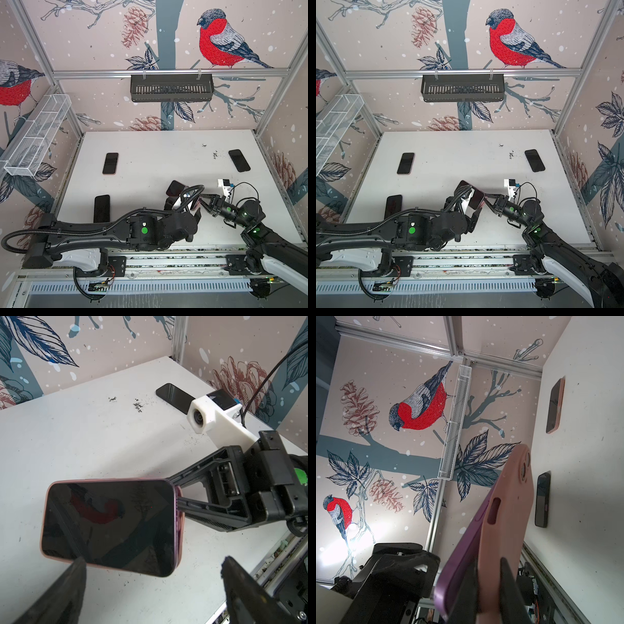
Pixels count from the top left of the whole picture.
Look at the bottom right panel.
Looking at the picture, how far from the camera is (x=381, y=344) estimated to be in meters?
0.842

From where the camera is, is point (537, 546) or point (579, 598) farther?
point (537, 546)

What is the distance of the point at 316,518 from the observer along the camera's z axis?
2.693 ft

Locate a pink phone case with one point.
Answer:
[509, 508]

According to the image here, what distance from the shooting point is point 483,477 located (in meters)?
0.799

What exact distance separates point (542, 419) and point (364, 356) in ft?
2.768

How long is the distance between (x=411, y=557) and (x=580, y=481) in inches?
13.07

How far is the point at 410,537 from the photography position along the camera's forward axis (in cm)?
79.8

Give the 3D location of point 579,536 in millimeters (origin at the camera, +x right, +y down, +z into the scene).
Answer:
(212, 120, 313)

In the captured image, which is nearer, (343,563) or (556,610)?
(556,610)

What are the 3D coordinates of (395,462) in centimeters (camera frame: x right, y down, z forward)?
(-32.8, -3.4, 82.3)

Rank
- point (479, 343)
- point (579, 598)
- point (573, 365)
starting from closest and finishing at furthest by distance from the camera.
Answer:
point (579, 598), point (573, 365), point (479, 343)

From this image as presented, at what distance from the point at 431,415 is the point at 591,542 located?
2.487 ft

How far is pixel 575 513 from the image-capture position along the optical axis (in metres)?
0.338

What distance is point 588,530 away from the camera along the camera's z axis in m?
0.291

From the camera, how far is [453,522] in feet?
2.606

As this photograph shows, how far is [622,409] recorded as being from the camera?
0.829ft

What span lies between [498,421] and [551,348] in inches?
13.40
